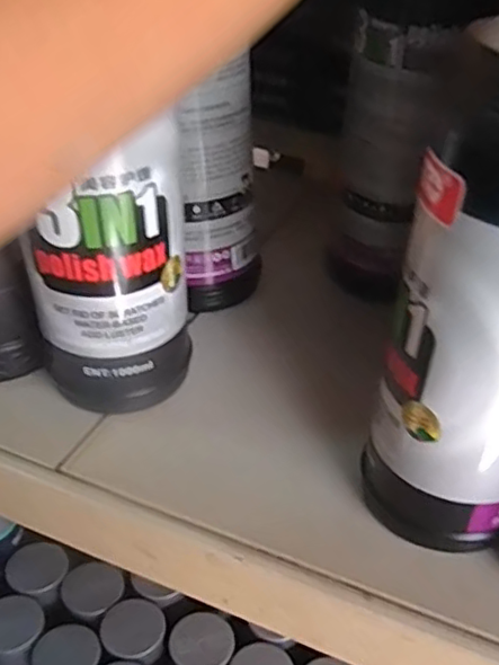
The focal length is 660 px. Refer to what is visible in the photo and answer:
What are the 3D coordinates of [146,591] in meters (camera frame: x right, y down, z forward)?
(-0.104, 0.263, 0.651)

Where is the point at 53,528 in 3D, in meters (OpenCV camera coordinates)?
(-0.105, 0.105, 0.348)

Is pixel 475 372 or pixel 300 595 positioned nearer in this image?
pixel 475 372

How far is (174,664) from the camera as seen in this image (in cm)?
60.0

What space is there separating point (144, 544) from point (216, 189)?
0.206 metres

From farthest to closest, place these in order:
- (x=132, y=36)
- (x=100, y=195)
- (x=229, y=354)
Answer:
(x=229, y=354) > (x=100, y=195) > (x=132, y=36)

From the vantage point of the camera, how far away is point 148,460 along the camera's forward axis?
347mm

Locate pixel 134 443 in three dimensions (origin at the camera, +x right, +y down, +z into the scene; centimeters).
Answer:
(-6.2, 6.1, 35.4)

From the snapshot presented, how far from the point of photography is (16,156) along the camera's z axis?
0.587ft

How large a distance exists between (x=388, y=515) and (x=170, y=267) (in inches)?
6.33

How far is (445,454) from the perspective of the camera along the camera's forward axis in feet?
0.872

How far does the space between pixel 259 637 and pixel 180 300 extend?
40.5cm

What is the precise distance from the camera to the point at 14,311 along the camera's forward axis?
0.369m

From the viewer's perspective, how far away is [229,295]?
44.4 cm

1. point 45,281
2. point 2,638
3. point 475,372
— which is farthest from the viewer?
point 2,638

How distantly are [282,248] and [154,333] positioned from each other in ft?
0.669

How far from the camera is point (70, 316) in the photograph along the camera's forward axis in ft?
1.071

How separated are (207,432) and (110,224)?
128mm

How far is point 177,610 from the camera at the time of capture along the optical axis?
64.0 centimetres

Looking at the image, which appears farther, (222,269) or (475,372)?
(222,269)

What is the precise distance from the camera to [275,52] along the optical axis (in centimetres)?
63.0

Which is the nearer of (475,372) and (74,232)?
(475,372)

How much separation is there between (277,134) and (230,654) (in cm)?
49.3
